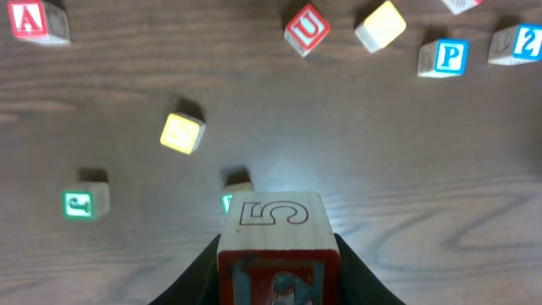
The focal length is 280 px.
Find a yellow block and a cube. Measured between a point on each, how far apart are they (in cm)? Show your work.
Yellow block: pixel (183, 128), depth ≈ 25.8 cm
Cube: pixel (383, 26), depth ≈ 24.5 cm
Gap in the image plane ≈ 20.4 cm
Depth gap = 25.8 − 24.5 = 1.3 cm
Straight-line distance = √(gap in the image plane² + depth gap²) = √(20.4² + 1.3²) = 20.4 cm
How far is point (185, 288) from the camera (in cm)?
6.3
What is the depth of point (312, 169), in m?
0.300
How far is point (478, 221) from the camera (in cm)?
31.4
